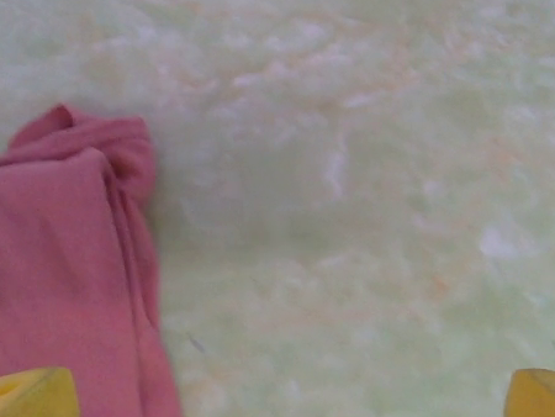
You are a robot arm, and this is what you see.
At which pixel can you see the salmon-pink t-shirt, and how far away, in cm?
Answer:
(x=14, y=286), 23.1 centimetres
Depth to point (x=289, y=283), please.
Answer:
Maybe 26.1 centimetres.
